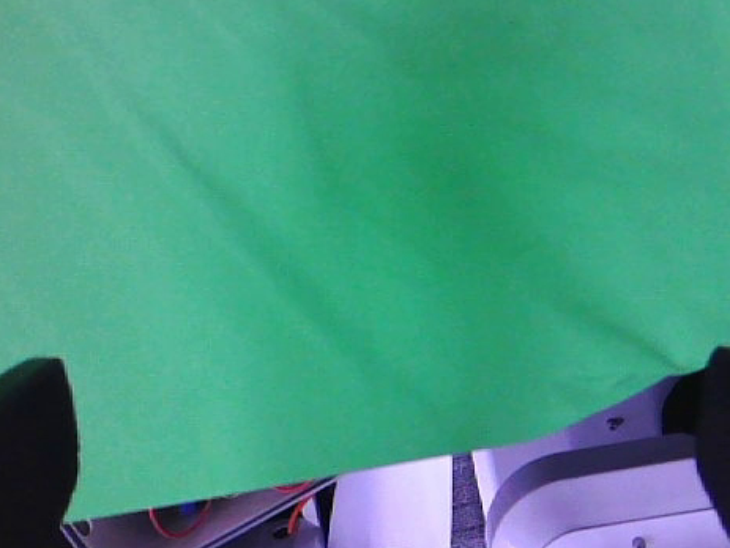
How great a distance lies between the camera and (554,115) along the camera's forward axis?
31.8 cm

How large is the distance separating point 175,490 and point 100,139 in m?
0.163

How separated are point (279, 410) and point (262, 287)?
0.057 metres

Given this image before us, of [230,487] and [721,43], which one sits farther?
[230,487]

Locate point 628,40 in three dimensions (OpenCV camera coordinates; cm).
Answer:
(10.7, -9.5, 30.8)

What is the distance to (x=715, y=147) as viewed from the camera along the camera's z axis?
31.7 centimetres

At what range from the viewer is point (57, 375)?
11.8cm

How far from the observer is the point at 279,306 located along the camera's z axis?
34.6cm

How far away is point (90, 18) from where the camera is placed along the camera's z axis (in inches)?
12.64

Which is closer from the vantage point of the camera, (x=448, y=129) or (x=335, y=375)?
(x=448, y=129)

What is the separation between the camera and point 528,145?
1.055ft

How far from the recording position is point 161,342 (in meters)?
0.354

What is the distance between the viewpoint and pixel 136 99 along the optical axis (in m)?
0.328

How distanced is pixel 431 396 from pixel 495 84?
0.457 feet

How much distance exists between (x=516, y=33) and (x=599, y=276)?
10.9cm

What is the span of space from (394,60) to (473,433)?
0.168m

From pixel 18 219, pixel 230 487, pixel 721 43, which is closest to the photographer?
pixel 721 43

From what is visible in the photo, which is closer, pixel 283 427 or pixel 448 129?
pixel 448 129

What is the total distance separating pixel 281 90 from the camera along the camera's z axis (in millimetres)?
323

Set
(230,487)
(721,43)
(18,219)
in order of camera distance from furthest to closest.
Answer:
(230,487) > (18,219) > (721,43)

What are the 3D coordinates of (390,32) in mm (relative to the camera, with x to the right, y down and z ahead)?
(10, -100, 314)

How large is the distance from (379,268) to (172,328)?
0.096 meters

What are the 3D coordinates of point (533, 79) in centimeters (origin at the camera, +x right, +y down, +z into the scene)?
(7.0, -8.0, 31.5)
